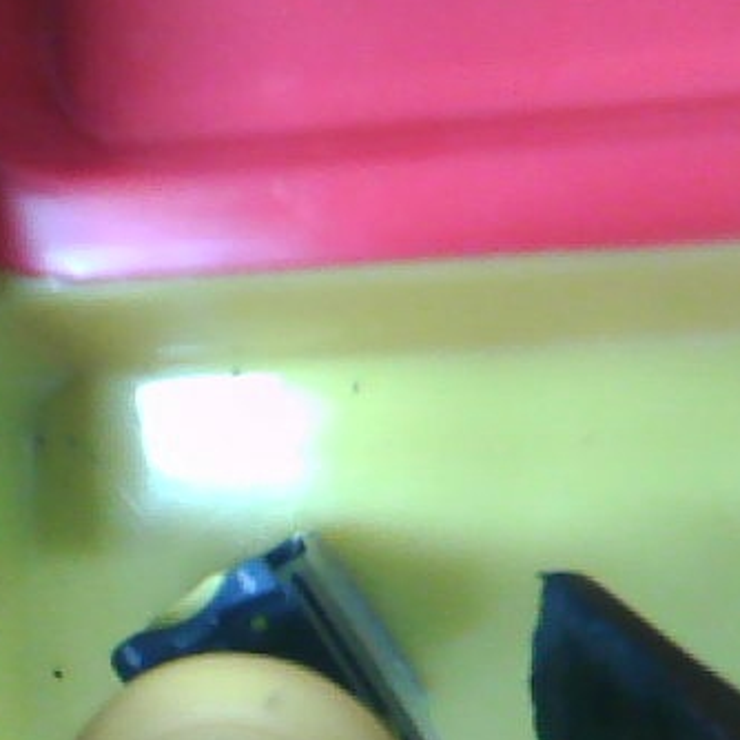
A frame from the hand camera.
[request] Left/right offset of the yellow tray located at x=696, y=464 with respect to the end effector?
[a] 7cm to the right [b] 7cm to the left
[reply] a
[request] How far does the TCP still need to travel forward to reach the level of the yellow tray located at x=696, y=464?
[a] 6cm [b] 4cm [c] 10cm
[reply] a
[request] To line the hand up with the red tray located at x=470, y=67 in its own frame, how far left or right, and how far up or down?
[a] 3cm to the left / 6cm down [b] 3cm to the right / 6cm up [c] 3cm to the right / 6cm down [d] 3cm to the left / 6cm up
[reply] b
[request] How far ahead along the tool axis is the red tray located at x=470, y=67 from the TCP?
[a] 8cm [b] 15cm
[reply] a
